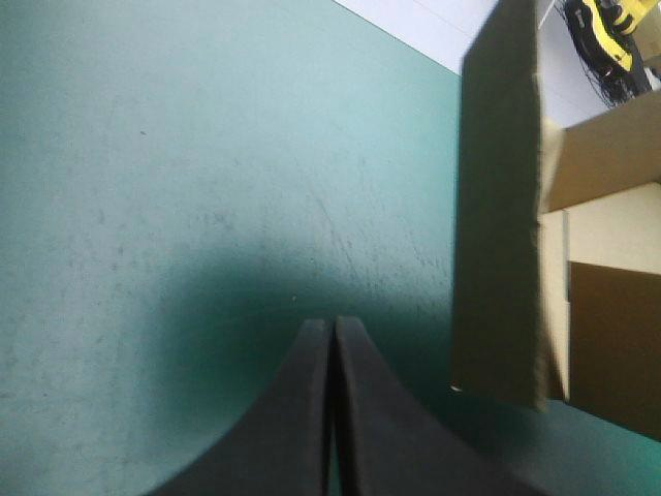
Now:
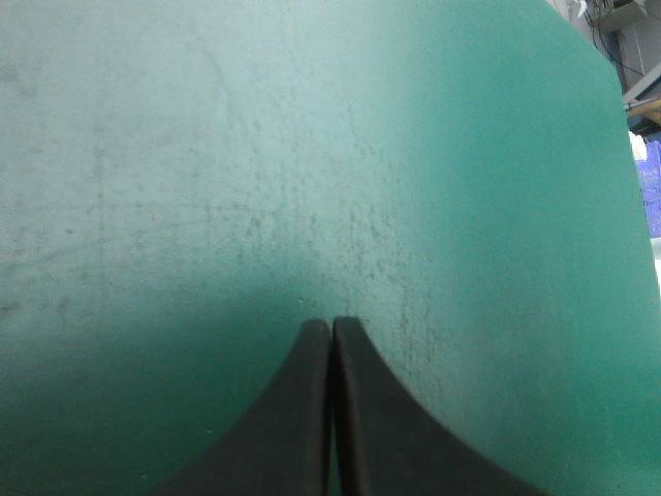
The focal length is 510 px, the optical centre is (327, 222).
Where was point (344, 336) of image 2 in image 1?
on the gripper
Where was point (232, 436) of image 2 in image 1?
on the gripper
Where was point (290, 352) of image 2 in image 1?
on the gripper
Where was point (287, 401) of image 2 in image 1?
on the gripper
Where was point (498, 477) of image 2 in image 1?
on the gripper
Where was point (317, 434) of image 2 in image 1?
on the gripper
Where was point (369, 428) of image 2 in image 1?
on the gripper
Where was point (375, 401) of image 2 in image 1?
on the gripper
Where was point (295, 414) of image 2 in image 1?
on the gripper
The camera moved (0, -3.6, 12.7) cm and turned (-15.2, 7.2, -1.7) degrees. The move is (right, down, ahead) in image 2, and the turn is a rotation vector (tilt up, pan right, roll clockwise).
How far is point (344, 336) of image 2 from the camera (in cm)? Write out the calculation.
Match in image 1: it moves with the camera, so can't triangulate
Estimated depth ≈ 10.4 cm
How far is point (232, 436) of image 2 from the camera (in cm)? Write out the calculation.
Match in image 1: it moves with the camera, so can't triangulate
Estimated depth ≈ 7.3 cm
